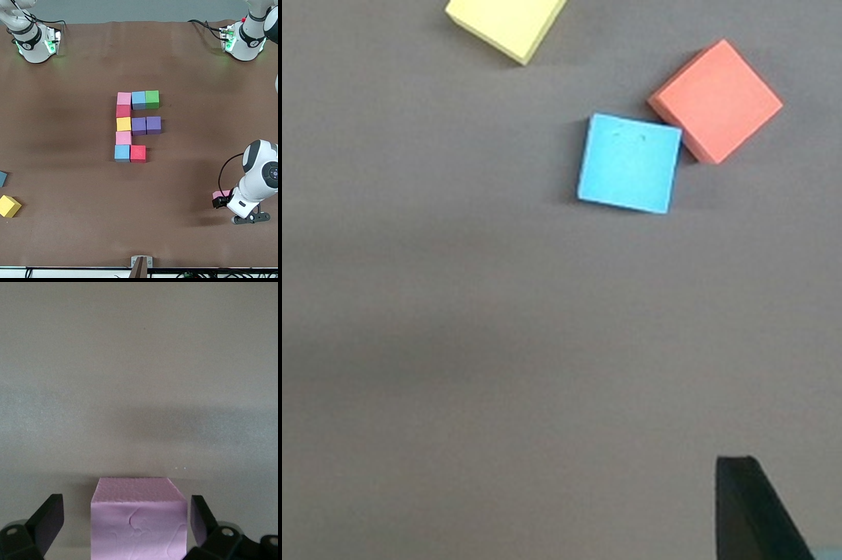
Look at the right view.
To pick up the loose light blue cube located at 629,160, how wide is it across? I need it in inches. The loose light blue cube located at 629,160 is approximately 2.5 in in width.
